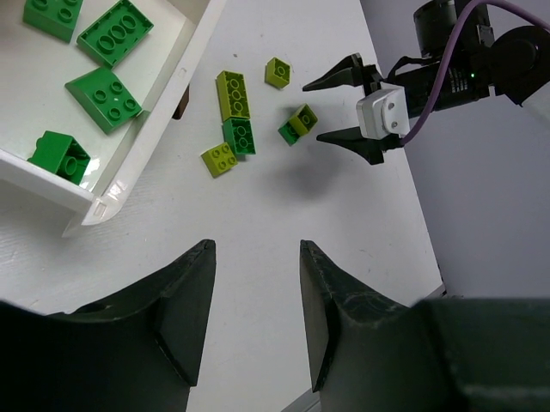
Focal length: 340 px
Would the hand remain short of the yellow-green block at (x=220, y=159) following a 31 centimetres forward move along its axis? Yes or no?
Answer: no
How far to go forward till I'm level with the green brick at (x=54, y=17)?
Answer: roughly 18.3 centimetres
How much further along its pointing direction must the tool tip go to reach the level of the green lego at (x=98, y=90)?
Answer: roughly 15.0 centimetres
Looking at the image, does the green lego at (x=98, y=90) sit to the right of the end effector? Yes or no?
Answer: no
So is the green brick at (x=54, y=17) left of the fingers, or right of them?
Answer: left
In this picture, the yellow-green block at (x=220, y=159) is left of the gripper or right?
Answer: left
